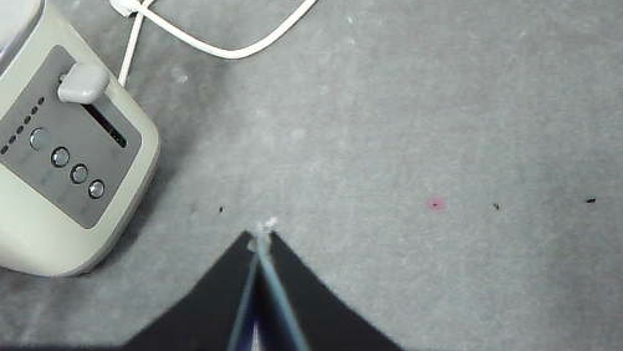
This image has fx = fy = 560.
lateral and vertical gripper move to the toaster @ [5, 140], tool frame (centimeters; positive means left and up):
(15.5, -5.2)
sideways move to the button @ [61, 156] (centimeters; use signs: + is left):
13.5
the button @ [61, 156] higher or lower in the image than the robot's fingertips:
higher
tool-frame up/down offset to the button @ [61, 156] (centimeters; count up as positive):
-7.5
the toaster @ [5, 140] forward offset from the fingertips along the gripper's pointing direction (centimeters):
19.5
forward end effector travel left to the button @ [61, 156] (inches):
8.8
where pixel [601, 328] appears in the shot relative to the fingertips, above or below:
below
